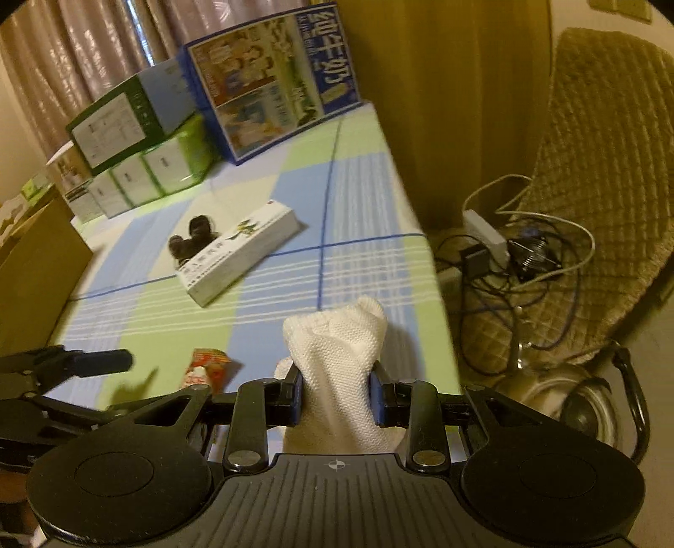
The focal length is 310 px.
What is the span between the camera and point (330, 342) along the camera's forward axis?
13.4 cm

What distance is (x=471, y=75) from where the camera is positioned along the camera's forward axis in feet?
1.695

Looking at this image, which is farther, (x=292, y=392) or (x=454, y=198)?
(x=454, y=198)

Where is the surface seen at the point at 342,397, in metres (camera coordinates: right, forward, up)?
(0.004, 0.121, -0.042)

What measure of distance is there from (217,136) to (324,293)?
37.7 centimetres

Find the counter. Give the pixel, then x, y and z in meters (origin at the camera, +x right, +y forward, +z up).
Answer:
[362,198], at (0.031, 0.329, 0.101)

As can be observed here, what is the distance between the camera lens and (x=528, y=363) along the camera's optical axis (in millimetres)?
338

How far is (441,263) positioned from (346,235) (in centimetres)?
41.3

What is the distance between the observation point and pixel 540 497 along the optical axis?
3.9cm

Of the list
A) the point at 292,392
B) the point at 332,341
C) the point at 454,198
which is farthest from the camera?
the point at 454,198

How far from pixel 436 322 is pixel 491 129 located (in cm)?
64.6

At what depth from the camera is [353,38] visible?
46.6cm

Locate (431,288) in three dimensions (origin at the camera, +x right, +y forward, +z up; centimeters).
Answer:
(7.5, 23.4, 0.3)

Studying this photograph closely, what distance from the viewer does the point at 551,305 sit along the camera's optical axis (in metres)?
0.538

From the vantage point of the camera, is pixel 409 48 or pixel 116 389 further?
pixel 409 48

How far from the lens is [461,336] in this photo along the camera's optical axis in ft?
1.788

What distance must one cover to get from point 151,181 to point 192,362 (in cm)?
40.3

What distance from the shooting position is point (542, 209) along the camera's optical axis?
599mm
